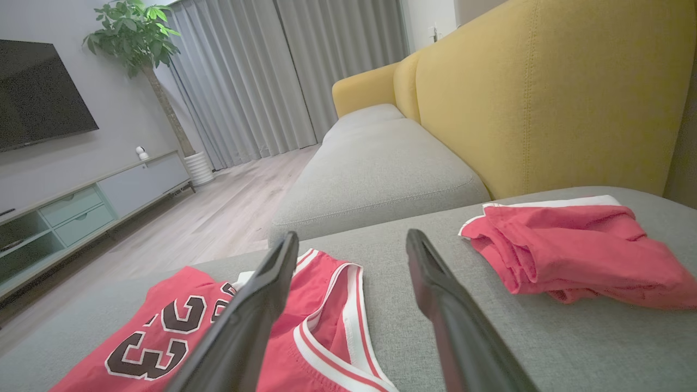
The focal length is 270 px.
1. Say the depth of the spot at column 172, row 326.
Approximately 0.28 m.
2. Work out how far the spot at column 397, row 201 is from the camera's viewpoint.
Approximately 0.63 m.
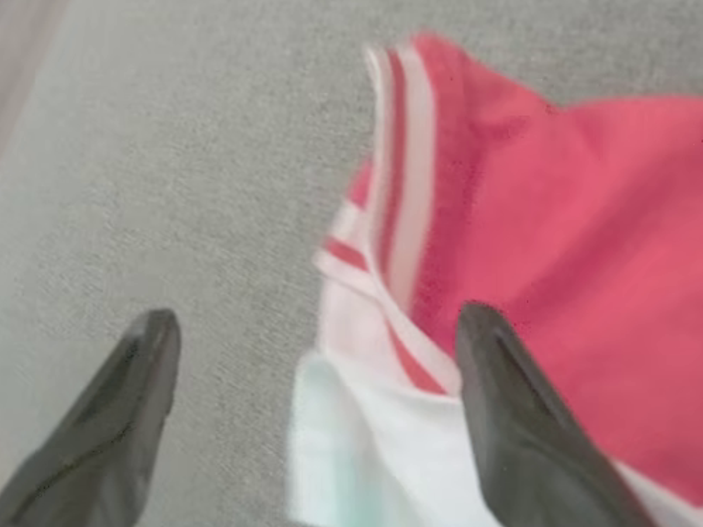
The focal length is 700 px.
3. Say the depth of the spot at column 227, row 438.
Approximately 0.23 m.
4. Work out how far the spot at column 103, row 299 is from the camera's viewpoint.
Approximately 0.30 m.
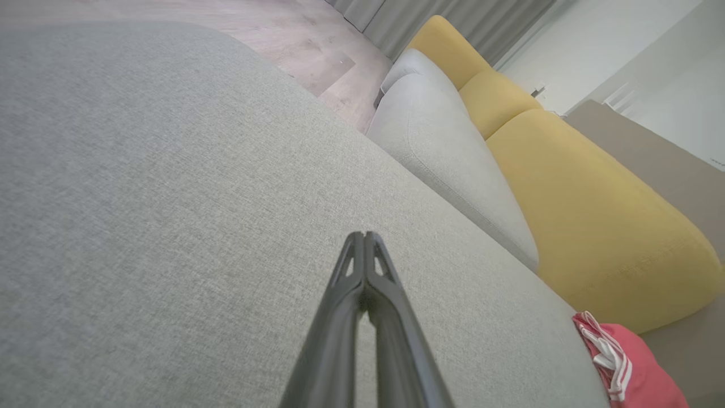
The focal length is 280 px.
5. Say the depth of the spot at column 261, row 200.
Approximately 0.21 m.
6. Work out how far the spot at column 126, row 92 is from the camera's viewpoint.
Approximately 0.19 m.
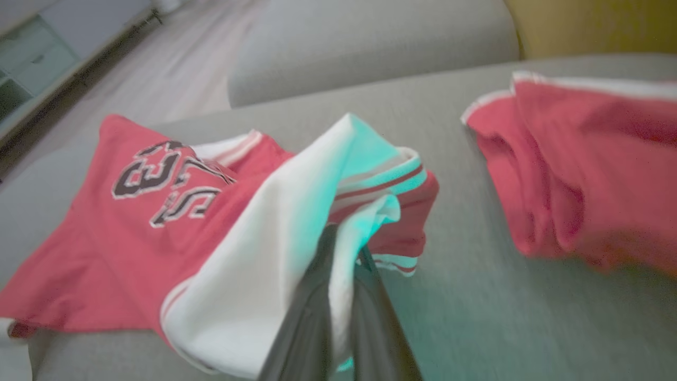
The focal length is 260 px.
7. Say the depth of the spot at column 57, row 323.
Approximately 0.20 m.
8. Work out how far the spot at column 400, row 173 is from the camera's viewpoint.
Approximately 0.10 m.
